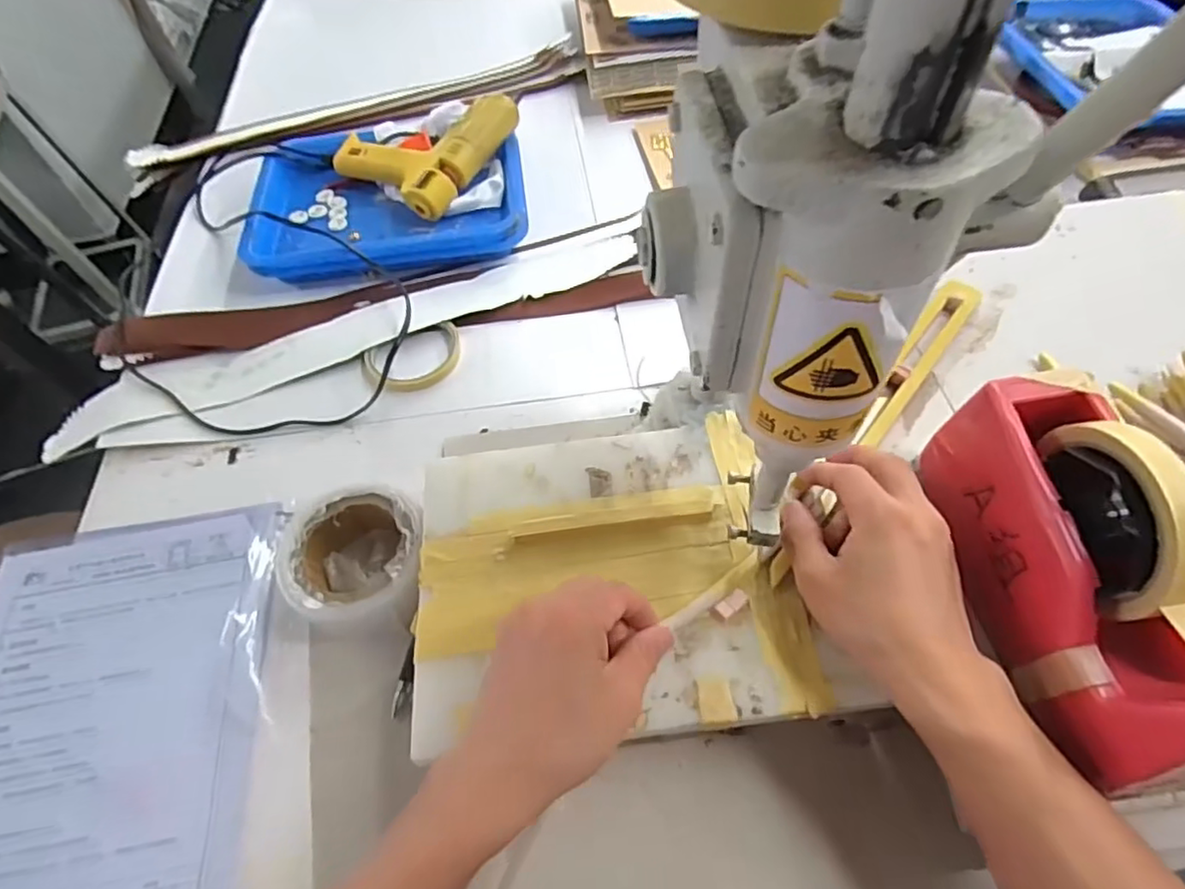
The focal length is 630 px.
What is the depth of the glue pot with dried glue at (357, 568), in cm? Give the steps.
Edges: (348, 488), (348, 634)
True size ~ 10.6 cm
Apparent size = 634 - 488 = 146 px
Distance from the camera = focal length * true size / apparent size = 630 * 10.6 / 146 = 45.7 cm
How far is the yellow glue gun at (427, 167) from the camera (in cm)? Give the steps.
Edges: (333, 167), (518, 113)
True size ~ 21.8 cm
Apparent size = sqrt((518 - 333)**2 + (167 - 113)**2) = 193 px
Distance from the camera = focal length * true size / apparent size = 630 * 21.8 / 193 = 71.2 cm
